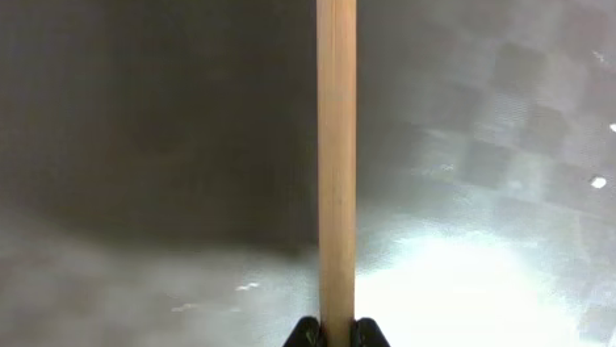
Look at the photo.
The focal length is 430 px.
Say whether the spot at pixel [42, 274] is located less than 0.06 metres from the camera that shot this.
no

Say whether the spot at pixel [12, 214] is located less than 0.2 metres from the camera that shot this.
yes

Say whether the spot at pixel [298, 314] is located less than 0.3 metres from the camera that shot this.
yes

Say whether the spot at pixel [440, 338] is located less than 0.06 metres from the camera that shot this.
no

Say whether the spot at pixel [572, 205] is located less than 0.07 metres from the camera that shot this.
no

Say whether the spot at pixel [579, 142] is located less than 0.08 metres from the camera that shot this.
no

